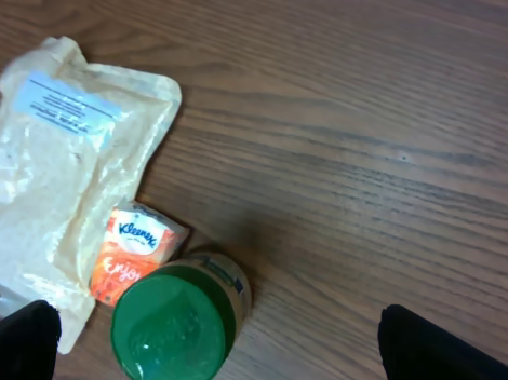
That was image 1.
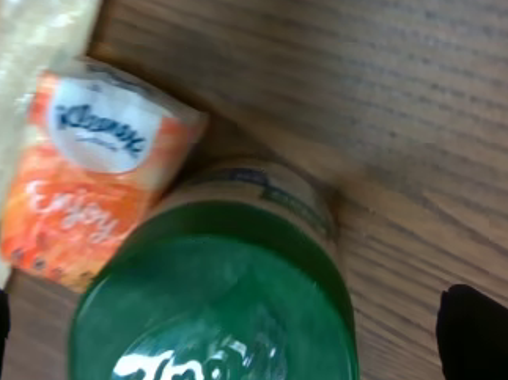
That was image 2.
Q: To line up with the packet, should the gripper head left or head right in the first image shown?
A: left
